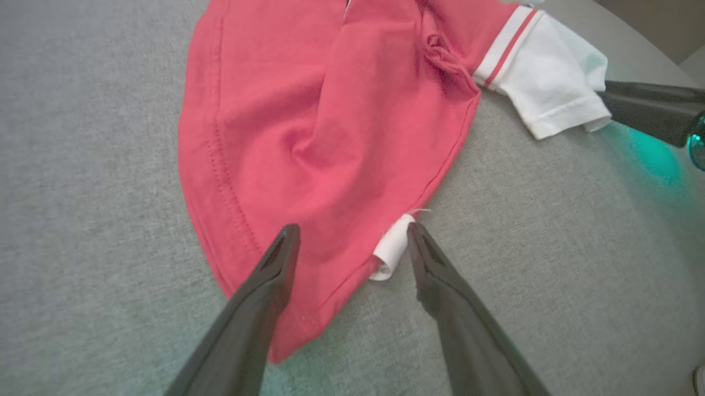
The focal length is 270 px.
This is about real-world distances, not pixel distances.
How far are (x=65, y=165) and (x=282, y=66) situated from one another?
0.116 m

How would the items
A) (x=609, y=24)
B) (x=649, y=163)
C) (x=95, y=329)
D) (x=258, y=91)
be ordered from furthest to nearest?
(x=609, y=24) → (x=649, y=163) → (x=258, y=91) → (x=95, y=329)

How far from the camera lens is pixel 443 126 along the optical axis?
0.517ft

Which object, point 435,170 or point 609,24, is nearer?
point 435,170

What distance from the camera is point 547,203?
159 mm

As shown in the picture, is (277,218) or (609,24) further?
(609,24)

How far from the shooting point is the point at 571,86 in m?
0.176

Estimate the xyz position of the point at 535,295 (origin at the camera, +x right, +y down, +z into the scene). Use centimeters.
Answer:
(9.3, 4.4, 13.5)

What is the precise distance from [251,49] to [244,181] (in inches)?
3.56

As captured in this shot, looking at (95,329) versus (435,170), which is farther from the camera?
(435,170)

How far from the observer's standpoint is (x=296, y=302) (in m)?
0.106

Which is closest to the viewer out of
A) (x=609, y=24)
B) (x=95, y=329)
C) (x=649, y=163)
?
(x=95, y=329)

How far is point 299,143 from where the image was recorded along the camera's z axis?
5.30 inches

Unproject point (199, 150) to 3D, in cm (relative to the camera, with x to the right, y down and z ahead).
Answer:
(-7.0, -2.7, 12.2)

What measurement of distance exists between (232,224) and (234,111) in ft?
0.184

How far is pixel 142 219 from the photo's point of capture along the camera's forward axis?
11.0 cm

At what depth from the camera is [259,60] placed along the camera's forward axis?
0.154 m

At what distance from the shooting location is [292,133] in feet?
0.444

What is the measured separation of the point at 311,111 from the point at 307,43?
0.060m

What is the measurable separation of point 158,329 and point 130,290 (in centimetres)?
1.9

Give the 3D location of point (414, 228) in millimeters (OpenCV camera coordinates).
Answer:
(23, 7, 99)

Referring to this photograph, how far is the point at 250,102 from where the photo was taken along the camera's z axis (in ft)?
0.435

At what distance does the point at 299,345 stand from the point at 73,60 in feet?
0.644
